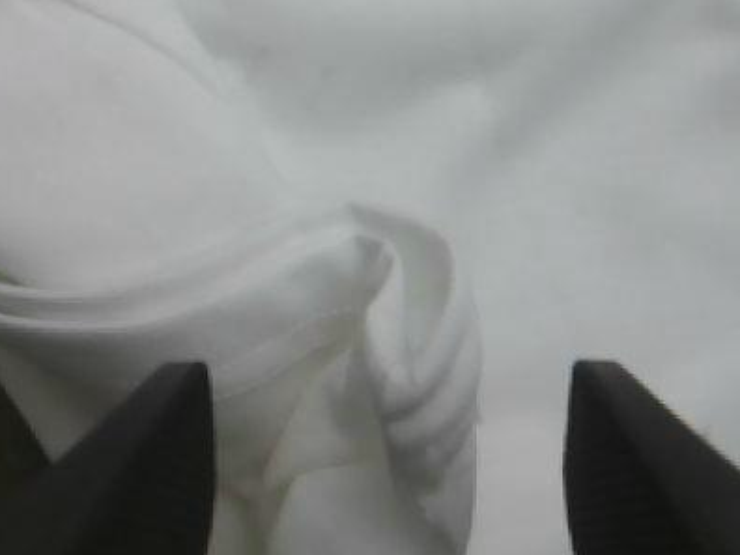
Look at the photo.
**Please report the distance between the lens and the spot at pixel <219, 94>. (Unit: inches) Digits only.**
6.8

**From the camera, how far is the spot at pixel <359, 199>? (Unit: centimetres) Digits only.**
18.1

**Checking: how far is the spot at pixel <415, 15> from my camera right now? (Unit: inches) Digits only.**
7.3

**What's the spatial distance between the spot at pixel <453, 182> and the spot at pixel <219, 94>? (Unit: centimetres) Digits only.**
5.2

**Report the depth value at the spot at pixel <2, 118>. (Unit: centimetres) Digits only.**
15.3

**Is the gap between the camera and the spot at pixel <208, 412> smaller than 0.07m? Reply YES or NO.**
NO

